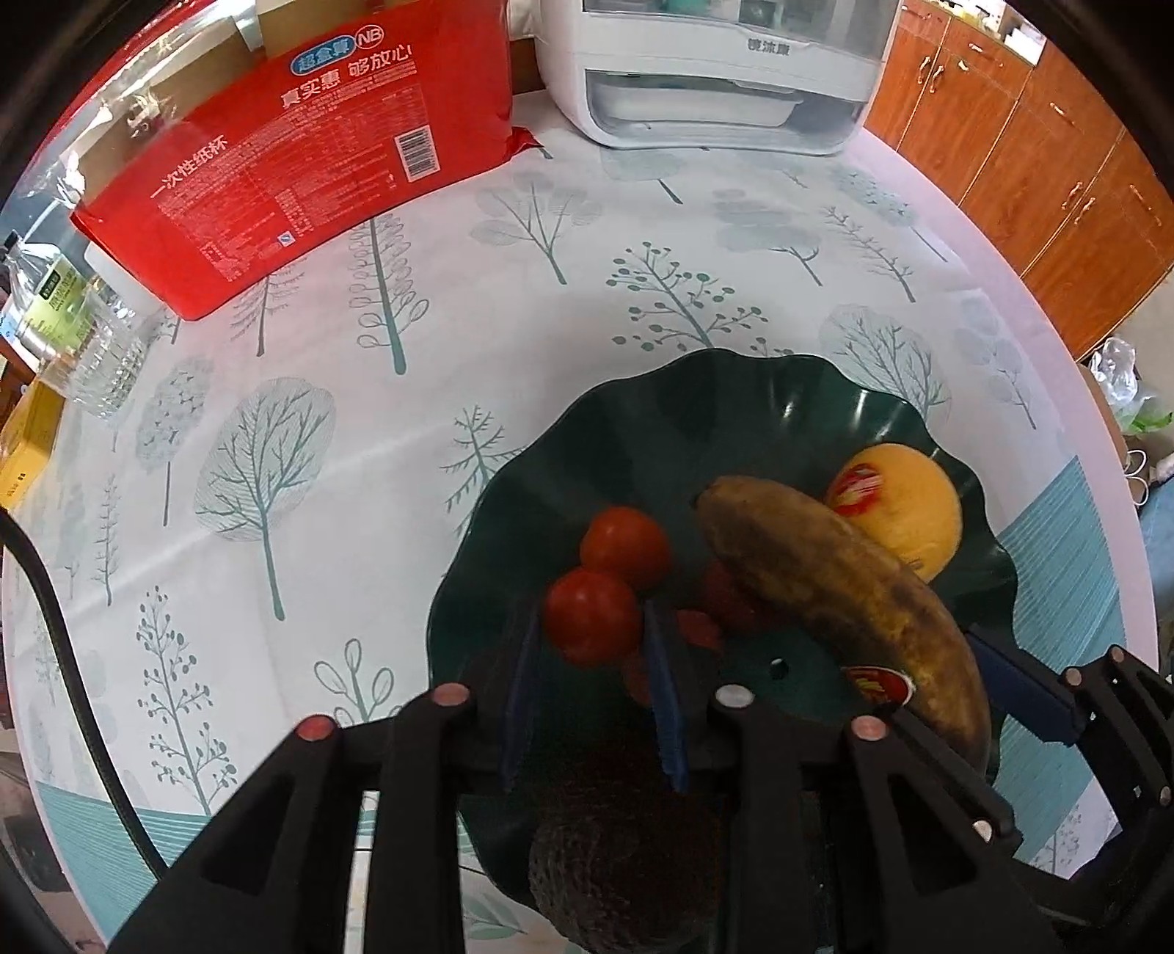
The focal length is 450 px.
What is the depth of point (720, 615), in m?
0.131
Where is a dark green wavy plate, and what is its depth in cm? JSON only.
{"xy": [646, 442], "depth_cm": 16.1}
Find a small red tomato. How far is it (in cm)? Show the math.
Pixel: (588, 610)
Edges: (543, 616), (640, 616)
Apparent size = 640 − 543 = 97 px
Real size ≈ 2.5 cm
Depth = focal length × real size ÷ apparent size = 450 × 2.5 ÷ 97 = 11.6 cm
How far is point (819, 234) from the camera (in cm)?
22.5
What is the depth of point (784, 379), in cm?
16.3
